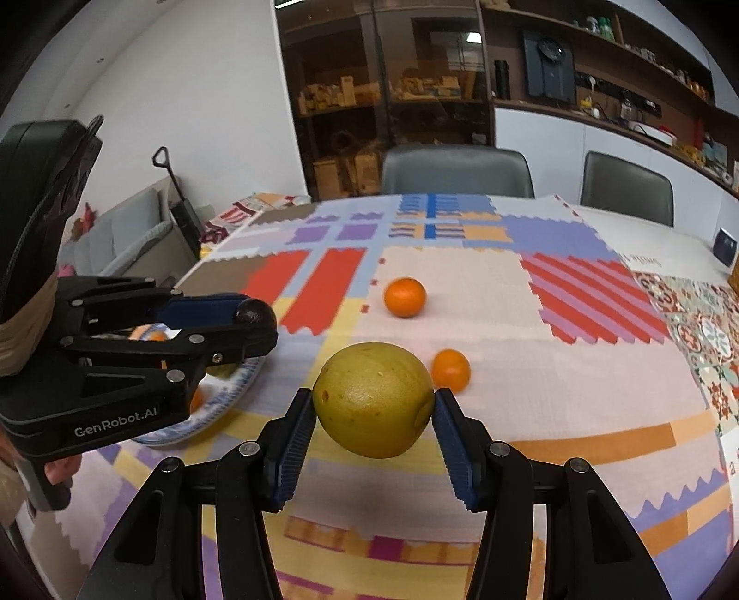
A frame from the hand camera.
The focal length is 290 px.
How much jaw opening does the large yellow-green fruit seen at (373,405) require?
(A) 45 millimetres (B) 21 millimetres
A
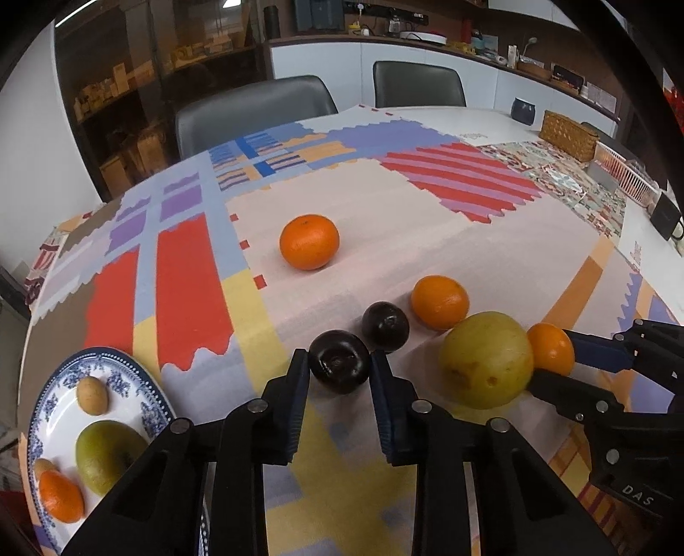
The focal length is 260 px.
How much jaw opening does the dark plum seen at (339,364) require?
27 millimetres
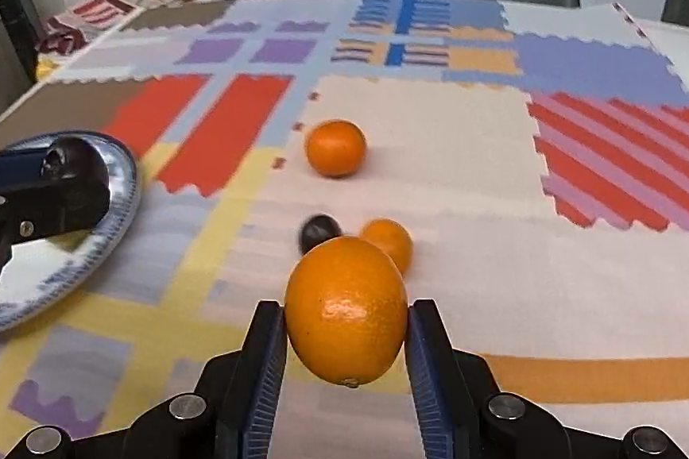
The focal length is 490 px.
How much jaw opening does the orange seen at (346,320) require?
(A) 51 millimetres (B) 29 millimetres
B
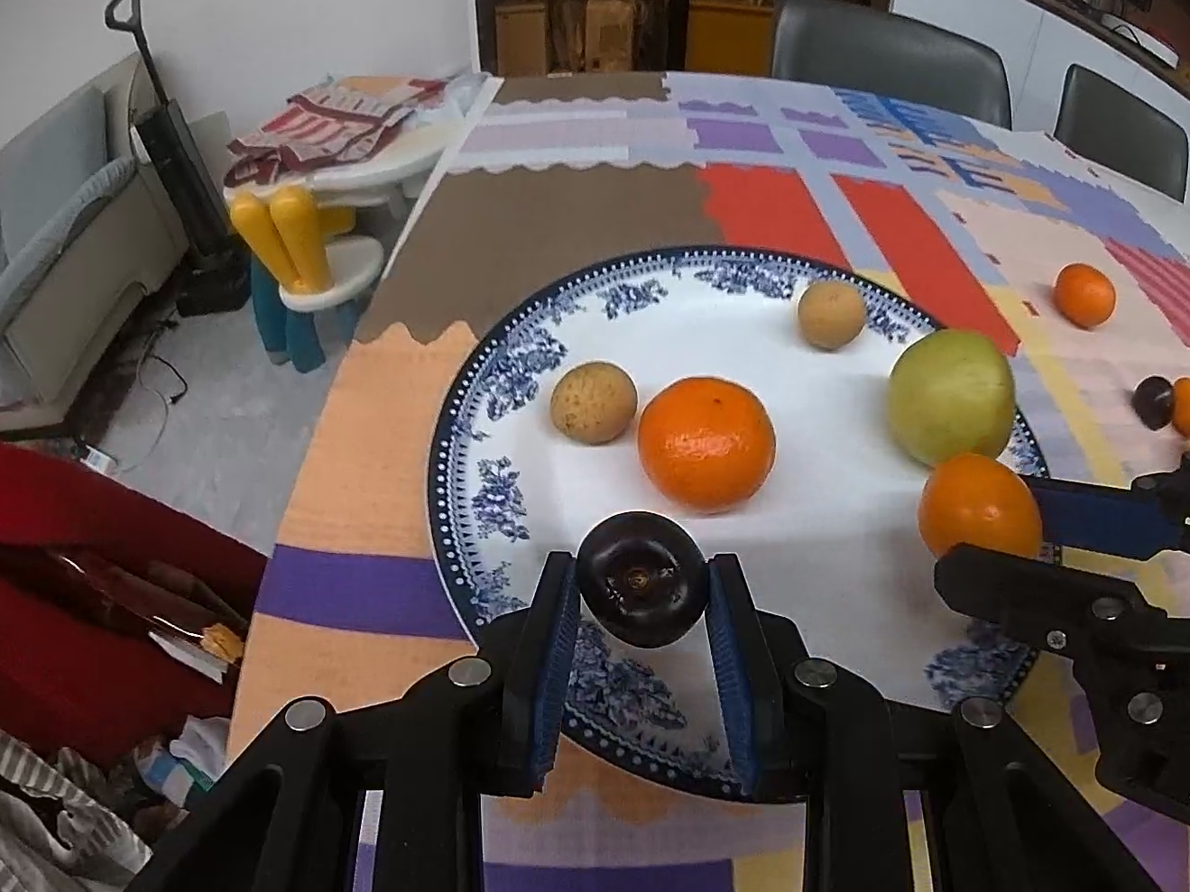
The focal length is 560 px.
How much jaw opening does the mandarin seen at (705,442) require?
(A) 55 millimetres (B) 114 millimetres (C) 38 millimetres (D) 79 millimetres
C
